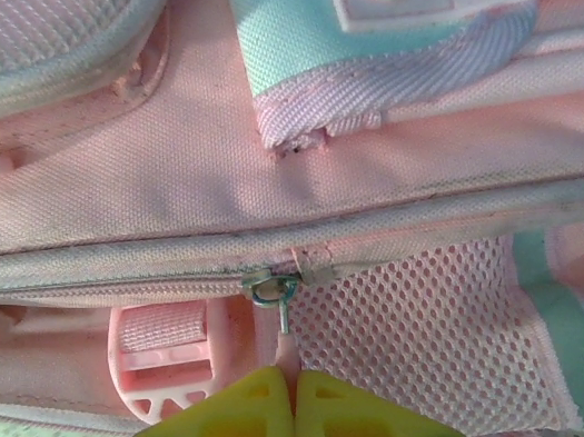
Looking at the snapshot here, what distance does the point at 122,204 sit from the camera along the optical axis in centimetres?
9.4

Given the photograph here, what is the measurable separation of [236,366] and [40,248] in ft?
0.181

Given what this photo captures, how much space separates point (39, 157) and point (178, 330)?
53 millimetres

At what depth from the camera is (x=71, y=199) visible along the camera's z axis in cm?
9.6

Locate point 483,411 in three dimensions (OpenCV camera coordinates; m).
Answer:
(0.050, 0.050, 0.111)

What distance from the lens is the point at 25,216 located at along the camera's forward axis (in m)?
0.097

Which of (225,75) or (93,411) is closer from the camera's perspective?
(225,75)

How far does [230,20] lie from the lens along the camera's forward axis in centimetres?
10.0

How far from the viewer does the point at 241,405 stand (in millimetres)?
73

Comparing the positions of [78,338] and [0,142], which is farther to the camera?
[78,338]

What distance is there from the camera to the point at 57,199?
97 millimetres

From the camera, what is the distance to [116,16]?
8.4 centimetres

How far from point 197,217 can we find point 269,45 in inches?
1.55

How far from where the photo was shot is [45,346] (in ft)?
0.416

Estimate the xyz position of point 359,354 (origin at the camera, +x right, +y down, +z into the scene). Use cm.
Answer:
(1.8, 3.6, 11.4)

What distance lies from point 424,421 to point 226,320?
0.199 ft

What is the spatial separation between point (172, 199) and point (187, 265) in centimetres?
1.5

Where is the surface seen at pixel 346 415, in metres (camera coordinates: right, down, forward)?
(0.009, 0.032, 0.070)

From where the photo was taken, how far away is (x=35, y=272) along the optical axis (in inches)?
3.80

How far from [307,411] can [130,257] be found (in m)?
0.051

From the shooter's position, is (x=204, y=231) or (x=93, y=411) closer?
(x=204, y=231)
